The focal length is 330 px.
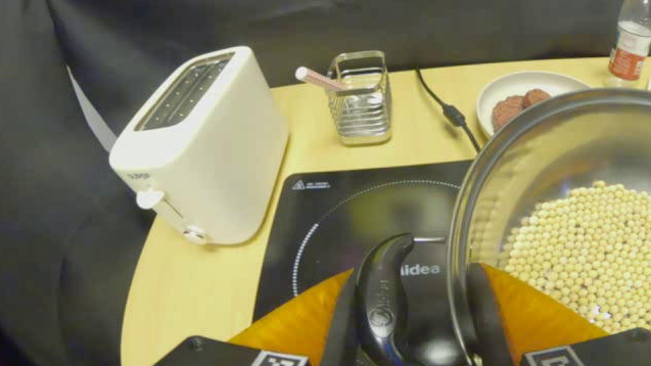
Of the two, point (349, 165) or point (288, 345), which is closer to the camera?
point (288, 345)

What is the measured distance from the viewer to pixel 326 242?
32.0 centimetres

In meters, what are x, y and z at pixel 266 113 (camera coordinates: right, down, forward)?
(-0.087, -0.106, 0.450)

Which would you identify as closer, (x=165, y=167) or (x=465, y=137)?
(x=165, y=167)

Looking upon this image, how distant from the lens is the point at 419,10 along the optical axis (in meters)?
0.468

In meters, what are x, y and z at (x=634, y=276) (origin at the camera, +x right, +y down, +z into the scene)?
(0.199, 0.090, 0.142)

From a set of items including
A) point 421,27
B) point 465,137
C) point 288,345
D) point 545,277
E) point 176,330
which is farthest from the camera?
point 421,27

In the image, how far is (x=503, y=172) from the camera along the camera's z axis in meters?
0.175

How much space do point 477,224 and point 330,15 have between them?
0.495 meters

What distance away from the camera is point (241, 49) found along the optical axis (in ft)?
1.363

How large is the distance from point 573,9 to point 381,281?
632 millimetres

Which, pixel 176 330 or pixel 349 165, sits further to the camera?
pixel 349 165

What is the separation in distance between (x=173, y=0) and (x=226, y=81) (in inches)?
13.27

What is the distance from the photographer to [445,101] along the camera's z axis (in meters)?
0.483

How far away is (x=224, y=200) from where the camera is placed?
13.89 inches

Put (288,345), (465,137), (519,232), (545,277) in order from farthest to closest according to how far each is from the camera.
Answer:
(465,137), (519,232), (545,277), (288,345)

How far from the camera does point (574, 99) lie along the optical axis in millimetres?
171

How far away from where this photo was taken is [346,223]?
327 mm

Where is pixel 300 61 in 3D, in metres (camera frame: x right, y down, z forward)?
(-0.056, -0.259, 0.590)

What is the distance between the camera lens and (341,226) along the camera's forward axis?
0.326 metres

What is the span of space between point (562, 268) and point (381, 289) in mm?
137

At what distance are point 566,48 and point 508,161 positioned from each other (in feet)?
1.730

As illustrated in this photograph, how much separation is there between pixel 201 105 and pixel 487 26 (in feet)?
1.629
